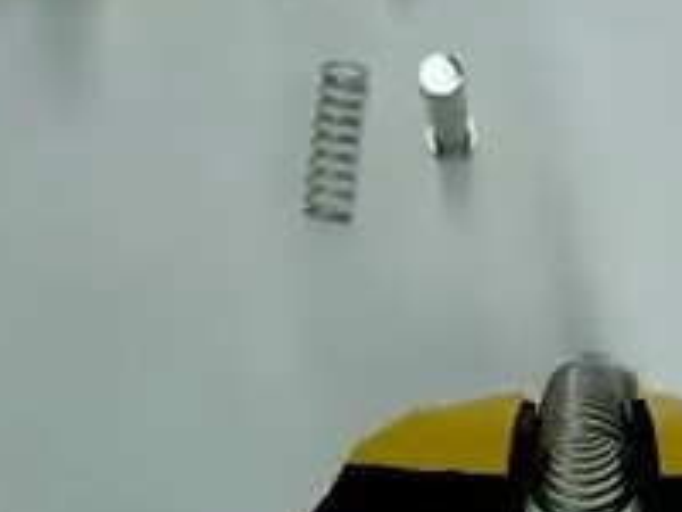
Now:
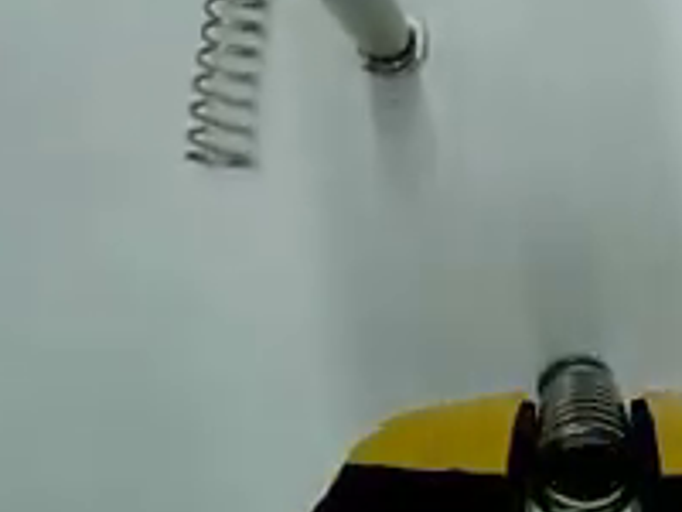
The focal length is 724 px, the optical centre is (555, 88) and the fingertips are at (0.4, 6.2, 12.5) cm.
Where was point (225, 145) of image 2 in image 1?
[332, 205]
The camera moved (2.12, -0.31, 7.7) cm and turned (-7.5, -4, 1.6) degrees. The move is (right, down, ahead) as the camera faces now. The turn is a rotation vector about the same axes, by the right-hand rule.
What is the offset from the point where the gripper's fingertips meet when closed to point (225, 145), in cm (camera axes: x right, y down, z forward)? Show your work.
In image 1: (332, 205)
Lens distortion: too large to triangulate
Depth ≈ 15.8 cm
Right of the camera ≈ -7.8 cm
Down from the camera ≈ 1.3 cm
From the fingertips = (right, down, depth) - fingertips = (-7.8, 1.3, 15.8) - (0.4, 6.2, 12.5) = (-8.2, -4.9, 3.3) cm
Would the fingertips close on that exact spot? no
